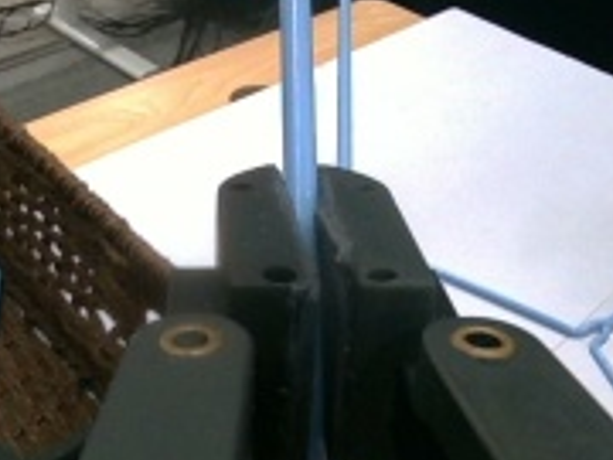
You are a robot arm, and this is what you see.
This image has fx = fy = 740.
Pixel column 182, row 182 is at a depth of 19.4 in.
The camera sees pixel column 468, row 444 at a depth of 2.7 in.
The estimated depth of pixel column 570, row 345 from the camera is 16.3 in.
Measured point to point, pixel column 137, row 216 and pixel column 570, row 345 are 10.4 in apart.
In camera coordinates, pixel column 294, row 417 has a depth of 3.5 in.
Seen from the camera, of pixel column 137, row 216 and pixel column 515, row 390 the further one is pixel column 137, row 216.
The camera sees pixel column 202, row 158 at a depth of 20.3 in.
